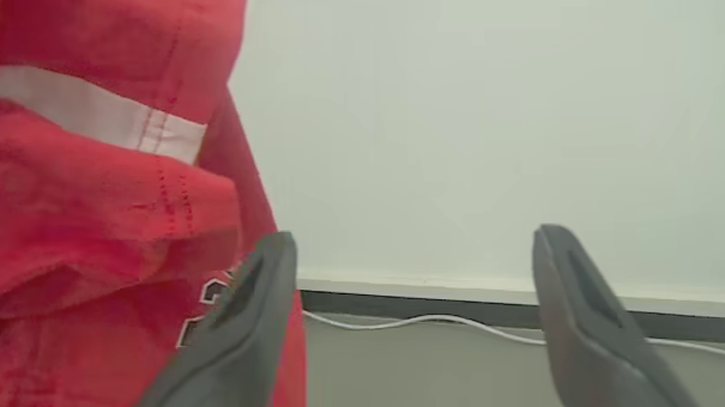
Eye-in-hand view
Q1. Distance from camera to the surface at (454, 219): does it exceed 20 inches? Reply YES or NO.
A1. YES

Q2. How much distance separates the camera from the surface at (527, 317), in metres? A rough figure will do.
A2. 0.81 metres, roughly.

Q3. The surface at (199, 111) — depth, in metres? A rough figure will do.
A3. Maybe 0.17 metres.

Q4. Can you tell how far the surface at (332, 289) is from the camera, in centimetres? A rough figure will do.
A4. 96 centimetres from the camera.

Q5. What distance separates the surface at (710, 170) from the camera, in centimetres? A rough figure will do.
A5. Looks like 61 centimetres.

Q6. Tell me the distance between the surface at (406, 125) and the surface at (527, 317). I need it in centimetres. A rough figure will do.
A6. The distance is about 32 centimetres.

